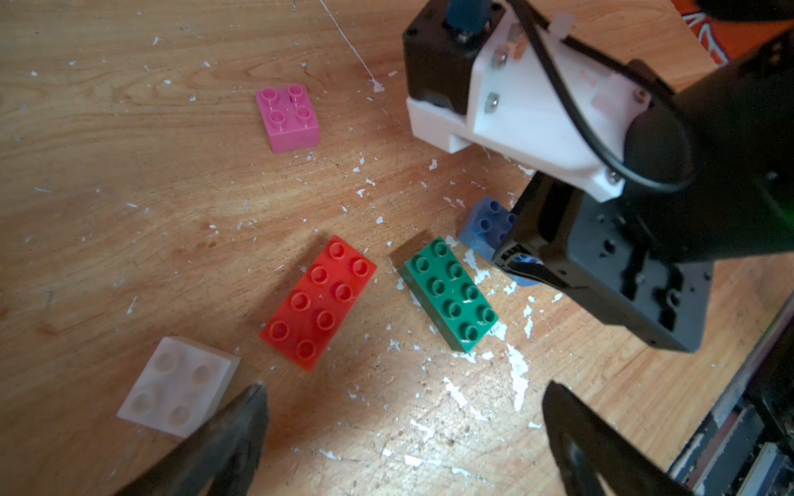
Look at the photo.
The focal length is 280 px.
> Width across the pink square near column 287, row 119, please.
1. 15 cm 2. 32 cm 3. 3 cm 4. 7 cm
3
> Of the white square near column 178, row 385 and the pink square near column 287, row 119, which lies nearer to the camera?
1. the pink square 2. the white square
2
